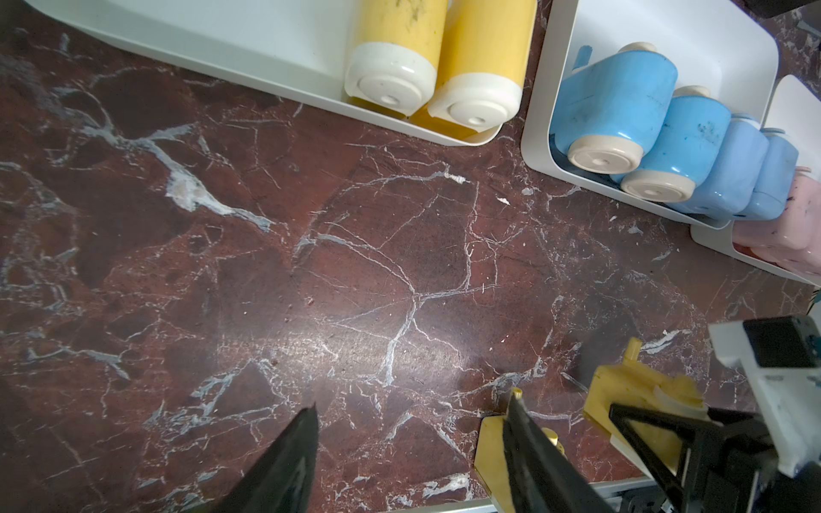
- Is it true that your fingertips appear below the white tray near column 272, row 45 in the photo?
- Yes.
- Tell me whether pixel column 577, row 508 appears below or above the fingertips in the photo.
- In the photo, pixel column 577, row 508 is below the fingertips.
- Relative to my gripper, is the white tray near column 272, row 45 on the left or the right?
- Left!
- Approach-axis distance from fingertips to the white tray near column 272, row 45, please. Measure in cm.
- Estimated 17 cm.
